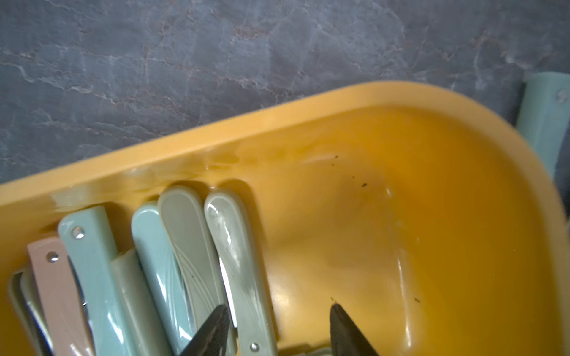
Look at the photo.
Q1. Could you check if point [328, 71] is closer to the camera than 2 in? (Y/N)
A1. N

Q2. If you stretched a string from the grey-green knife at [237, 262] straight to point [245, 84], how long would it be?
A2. The distance is about 3.7 in.

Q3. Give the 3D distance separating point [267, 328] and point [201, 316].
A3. That's roughly 1.5 in.

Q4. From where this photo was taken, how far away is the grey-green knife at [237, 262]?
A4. I'd estimate 4.4 in.

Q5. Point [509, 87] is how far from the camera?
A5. The camera is 4.4 in from point [509, 87].

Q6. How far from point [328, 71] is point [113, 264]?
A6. I get 6.1 in.

